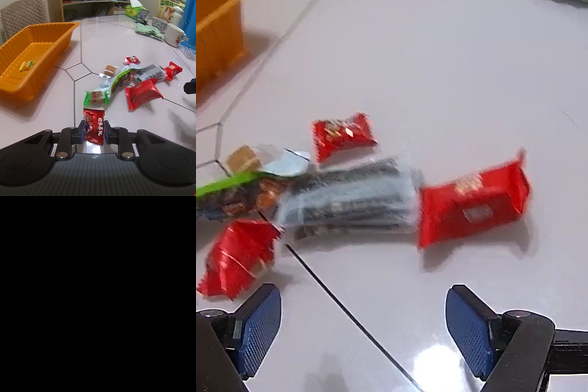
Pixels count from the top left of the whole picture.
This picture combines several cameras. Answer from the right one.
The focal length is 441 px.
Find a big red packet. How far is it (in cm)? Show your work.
Location: (473, 203)
Edges: (419, 222), (529, 182)
Apparent size = sqrt((529 - 419)^2 + (222 - 182)^2) = 117 px
Real size ≈ 6.0 cm
Distance = focal length * real size / apparent size = 441 * 6.0 / 117 = 22.6 cm
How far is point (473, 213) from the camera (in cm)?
21.6
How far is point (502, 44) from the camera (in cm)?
32.9
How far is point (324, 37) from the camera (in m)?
0.402
